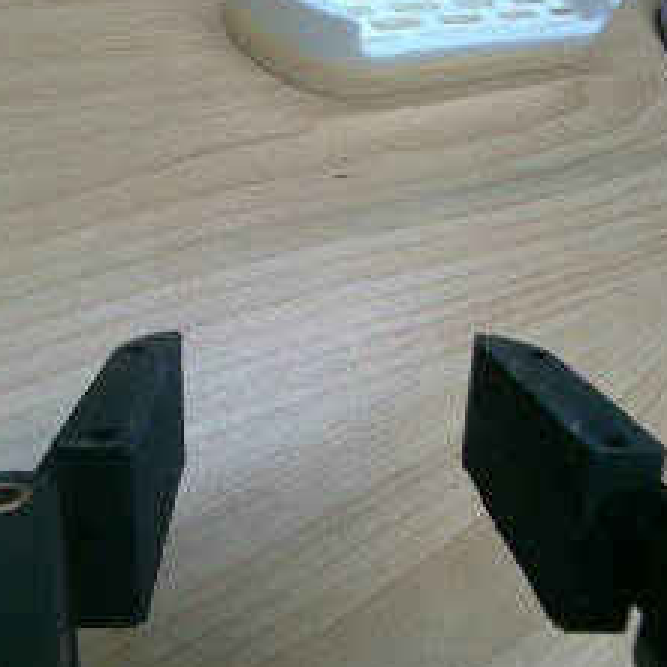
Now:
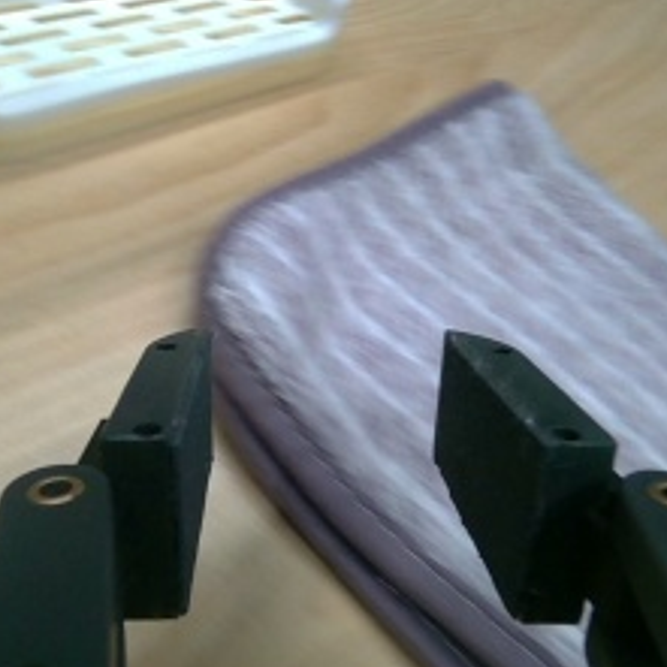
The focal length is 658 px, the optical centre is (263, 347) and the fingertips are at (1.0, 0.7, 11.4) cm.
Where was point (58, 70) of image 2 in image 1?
[392, 26]
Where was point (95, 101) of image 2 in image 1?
[431, 55]
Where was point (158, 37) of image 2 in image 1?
[462, 10]
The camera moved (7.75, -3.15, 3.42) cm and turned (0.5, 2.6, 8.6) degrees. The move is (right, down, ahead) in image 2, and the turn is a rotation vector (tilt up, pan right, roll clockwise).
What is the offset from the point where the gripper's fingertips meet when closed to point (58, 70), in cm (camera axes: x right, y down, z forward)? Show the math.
Same point in image 1: (392, 26)
Lens distortion: small
Without the rotation = (392, 26) rotated by (-0.5, -2.6, -8.6) degrees = (313, 22)
Disparity in x = 313 - 58 = 255 px
Pixels from centre = 313 - 263 = 50 px
Depth = (focal length * move right - pixels from centre * move ahead) / disparity = (658 * 7.75 - 50 * 3.42) / 255 = (5099.5 - 171) / 255 = 4928.5 / 255 = 19.3 cm
Right of the camera = (x - centre x) * depth / focal length = (58 - 263) * 19.3 / 658 = -6.0 cm
Down from the camera = (y - centre y) * depth / focal length = (70 - 347) * 19.3 / 658 = -8.1 cm
Offset = (right, down, depth) - fingertips = (-6.0, -8.1, 19.3) - (1.0, 0.7, 11.4) = (-7.0, -8.8, 7.9) cm
Between the fingers? no
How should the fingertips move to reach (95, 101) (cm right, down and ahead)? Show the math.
Same point in image 1: (431, 55)
Lens distortion: small
Without the rotation = (431, 55) rotated by (-0.5, -2.6, -8.6) degrees = (355, 45)
Disparity in x = 355 - 95 = 260 px
Pixels from centre = 355 - 263 = 92 px
Depth = (focal length * move right - pixels from centre * move ahead) / disparity = (658 * 7.75 - 92 * 3.42) / 260 = (5099.5 - 314.64) / 260 = 4784.86 / 260 = 18.4 cm
Right of the camera = (x - centre x) * depth / focal length = (95 - 263) * 18.4 / 658 = -4.7 cm
Down from the camera = (y - centre y) * depth / focal length = (101 - 347) * 18.4 / 658 = -6.9 cm
Offset = (right, down, depth) - fingertips = (-4.7, -6.9, 18.4) - (1.0, 0.7, 11.4) = (-5.7, -7.6, 7.0) cm
Between the fingers? no
